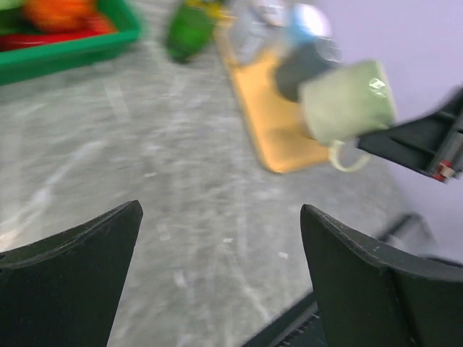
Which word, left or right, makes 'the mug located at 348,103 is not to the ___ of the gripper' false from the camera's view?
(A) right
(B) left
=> (A) right
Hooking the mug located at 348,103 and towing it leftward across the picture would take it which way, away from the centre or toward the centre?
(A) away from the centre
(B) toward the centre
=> (B) toward the centre
